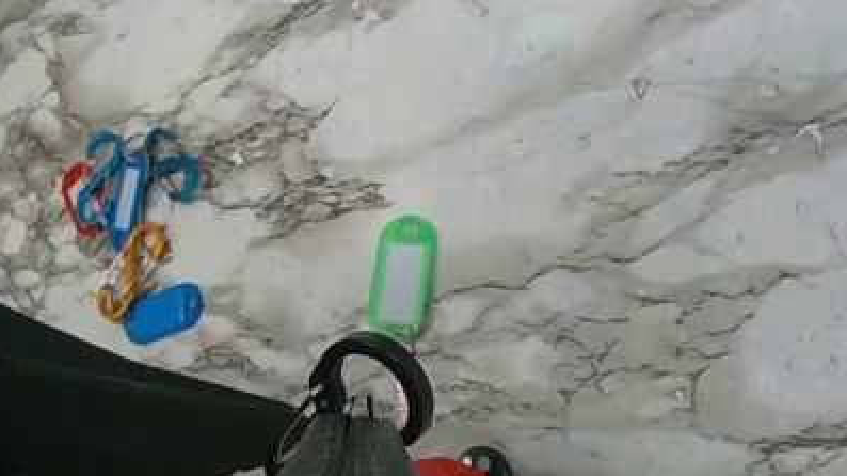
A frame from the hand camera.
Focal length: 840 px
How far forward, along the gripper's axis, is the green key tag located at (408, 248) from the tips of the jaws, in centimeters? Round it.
Roughly 14 cm.
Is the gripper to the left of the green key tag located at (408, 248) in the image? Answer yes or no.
yes
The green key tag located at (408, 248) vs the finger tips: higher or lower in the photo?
Higher.
